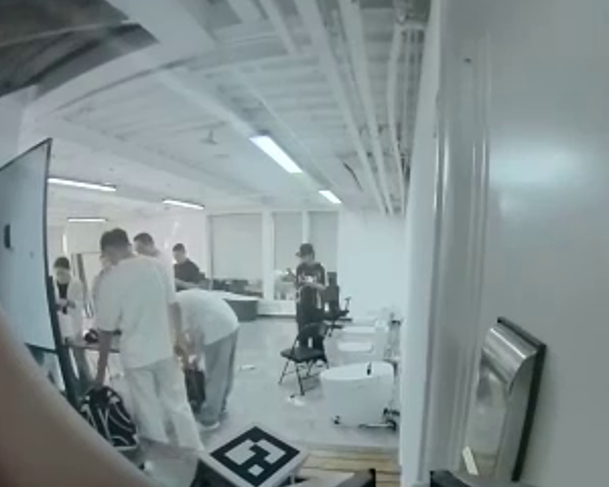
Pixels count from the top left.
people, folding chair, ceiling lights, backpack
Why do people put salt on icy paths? To melt the ice
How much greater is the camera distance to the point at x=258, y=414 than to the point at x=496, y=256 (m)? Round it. 2.5
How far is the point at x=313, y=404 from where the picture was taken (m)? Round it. 2.9
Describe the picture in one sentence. Several people stand in a bright white room with ceiling lights and a black folding chair, with a black-and-white square marker in the foreground.
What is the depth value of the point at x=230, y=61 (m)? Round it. 1.8
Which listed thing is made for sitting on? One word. Chair
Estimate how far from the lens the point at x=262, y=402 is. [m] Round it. 3.0
